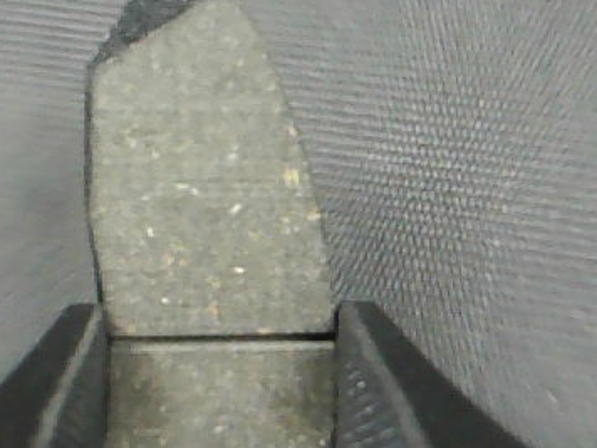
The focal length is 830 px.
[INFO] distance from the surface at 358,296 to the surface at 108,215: 0.078 meters
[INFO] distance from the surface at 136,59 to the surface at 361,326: 0.047 meters
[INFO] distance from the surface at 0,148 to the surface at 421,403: 0.138 meters
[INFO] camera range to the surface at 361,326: 0.111 meters
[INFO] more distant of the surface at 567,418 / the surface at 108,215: the surface at 567,418
